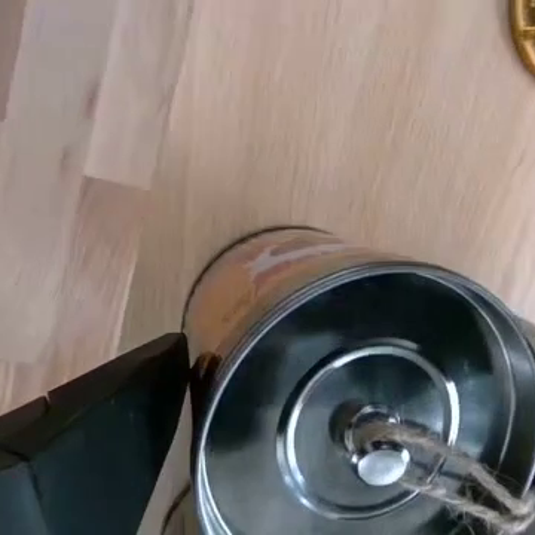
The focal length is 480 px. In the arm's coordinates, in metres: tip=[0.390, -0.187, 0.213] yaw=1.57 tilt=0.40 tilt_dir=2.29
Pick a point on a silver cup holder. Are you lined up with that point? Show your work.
Silver cup holder: at (366, 393)
Spot straight below the gripper: (378, 352)
Gap right in the picture ≈ -0.006 m
Gap up in the picture ≈ -0.006 m
Picture right, in the arm's axes = (cos(yaw), sin(yaw)) = (cos(1.57), sin(1.57)) = (0.001, 1.000)
Picture up, in the arm's axes = (-sin(yaw), cos(yaw)) = (-1.000, 0.001)
Move = gap right · picture right + gap up · picture up = -0.006 · (0.001, 1.000) + (-0.006) · (-1.000, 0.001) = (0.006, -0.006) m
Target = tip + move = (0.390, -0.187) + (0.006, -0.006) = (0.396, -0.193) m
Length of the move = √(0.006² + (-0.006)²) = 0.008 m
Lined up (within 0.02 m)? 0.008 < 0.02, so yes
